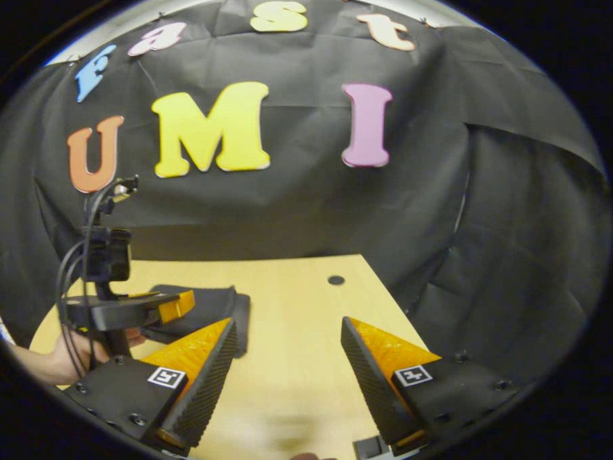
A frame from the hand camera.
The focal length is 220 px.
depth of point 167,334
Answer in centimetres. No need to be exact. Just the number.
35
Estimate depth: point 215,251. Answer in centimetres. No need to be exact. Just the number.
69
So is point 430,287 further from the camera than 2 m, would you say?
no
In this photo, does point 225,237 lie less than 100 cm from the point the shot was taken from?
yes
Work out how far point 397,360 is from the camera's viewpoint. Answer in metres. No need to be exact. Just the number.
0.08
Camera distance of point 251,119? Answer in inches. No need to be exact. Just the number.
20
